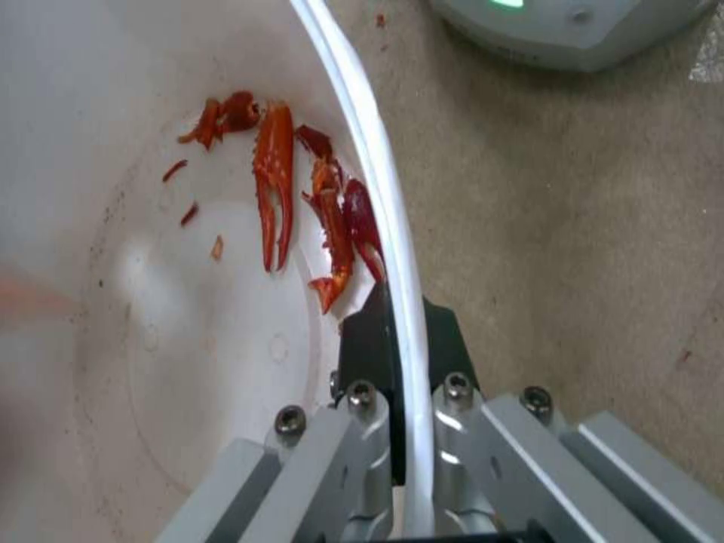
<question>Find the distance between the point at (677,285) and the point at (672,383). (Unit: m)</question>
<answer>The distance of the point at (677,285) from the point at (672,383) is about 0.123 m.</answer>
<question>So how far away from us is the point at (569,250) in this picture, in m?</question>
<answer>The z-distance from the camera to the point at (569,250) is 0.670 m.</answer>
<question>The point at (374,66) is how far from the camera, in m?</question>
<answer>From the lens, the point at (374,66) is about 0.829 m away.</answer>
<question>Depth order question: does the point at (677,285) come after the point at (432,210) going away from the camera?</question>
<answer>no</answer>
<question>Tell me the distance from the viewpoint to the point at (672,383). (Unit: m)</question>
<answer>The camera's distance to the point at (672,383) comes out to 0.607 m.</answer>
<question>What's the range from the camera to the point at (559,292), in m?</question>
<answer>The point at (559,292) sits 0.678 m from the camera.</answer>
